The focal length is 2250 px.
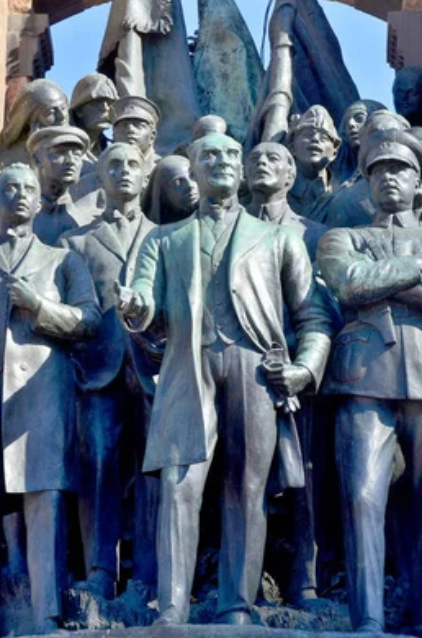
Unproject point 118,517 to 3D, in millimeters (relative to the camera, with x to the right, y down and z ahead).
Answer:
(-369, 794, 9016)

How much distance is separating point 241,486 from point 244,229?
1.09 metres

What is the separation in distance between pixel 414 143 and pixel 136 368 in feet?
4.99

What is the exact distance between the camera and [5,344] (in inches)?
351

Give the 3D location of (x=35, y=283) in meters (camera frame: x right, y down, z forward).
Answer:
(-0.71, -0.14, 9.09)

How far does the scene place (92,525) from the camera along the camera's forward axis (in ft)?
29.3

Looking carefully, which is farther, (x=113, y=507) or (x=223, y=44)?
(x=223, y=44)

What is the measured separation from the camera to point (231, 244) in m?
8.93

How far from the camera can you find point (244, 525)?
8541mm

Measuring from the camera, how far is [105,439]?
9071 mm

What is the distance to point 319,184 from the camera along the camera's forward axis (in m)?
10.4

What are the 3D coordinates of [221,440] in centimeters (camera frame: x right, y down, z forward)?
(4, 47, 863)

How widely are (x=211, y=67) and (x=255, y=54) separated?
24cm

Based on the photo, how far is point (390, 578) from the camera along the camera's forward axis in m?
8.96

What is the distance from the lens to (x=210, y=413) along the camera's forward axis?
8.59 m

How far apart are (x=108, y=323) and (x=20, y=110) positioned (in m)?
1.75

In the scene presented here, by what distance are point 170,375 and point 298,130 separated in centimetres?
213

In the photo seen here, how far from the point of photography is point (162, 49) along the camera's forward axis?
444 inches

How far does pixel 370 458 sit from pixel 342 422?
8.0 inches

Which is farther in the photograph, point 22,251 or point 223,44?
point 223,44
